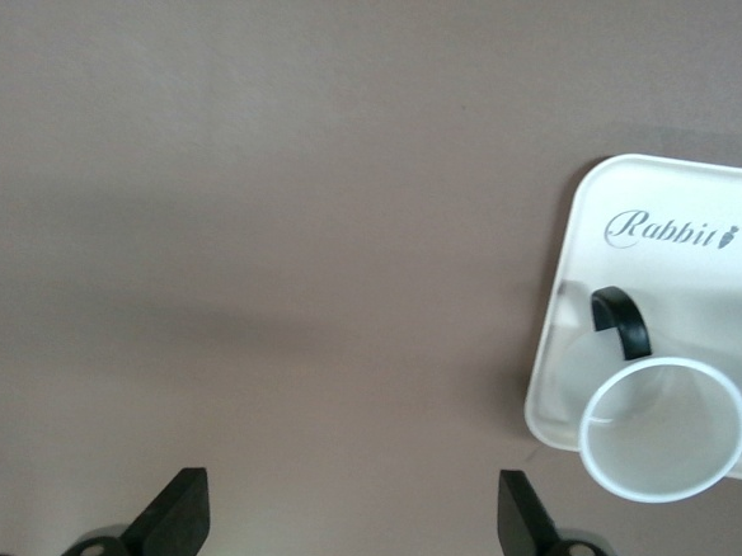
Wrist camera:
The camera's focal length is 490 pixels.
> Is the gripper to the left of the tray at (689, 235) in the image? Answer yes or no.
yes
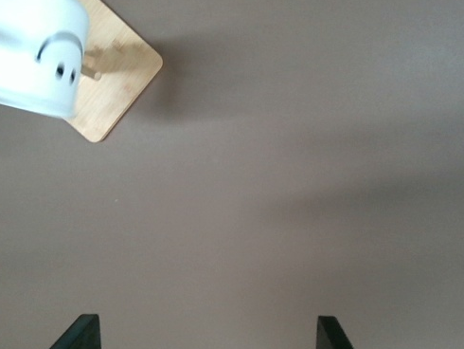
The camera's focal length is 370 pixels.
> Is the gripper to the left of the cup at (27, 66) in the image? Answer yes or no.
no
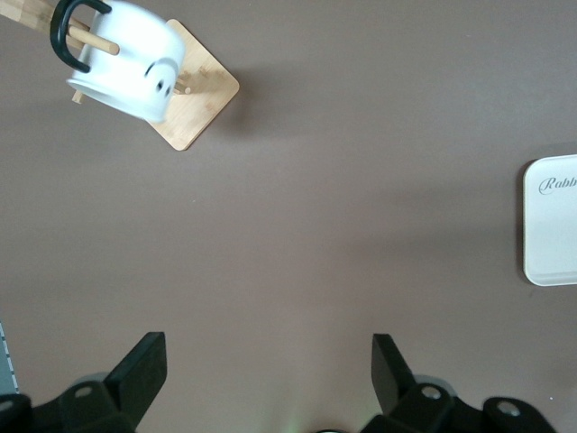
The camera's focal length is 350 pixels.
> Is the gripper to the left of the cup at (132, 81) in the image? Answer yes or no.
no
